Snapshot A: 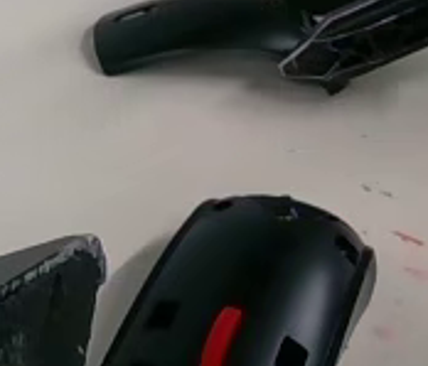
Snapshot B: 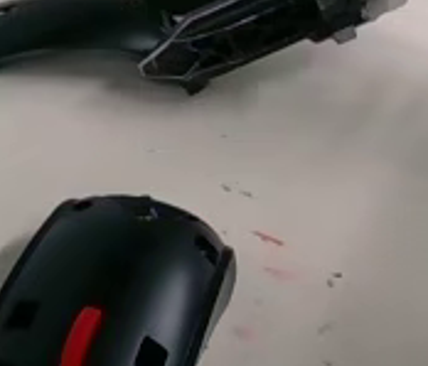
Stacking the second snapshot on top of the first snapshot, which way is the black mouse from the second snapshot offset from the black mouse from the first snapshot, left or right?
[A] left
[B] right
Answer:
[A] left
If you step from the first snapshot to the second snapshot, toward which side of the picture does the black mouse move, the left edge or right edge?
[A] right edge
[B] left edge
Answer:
[B] left edge
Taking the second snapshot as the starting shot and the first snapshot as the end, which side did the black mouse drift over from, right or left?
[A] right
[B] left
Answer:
[B] left
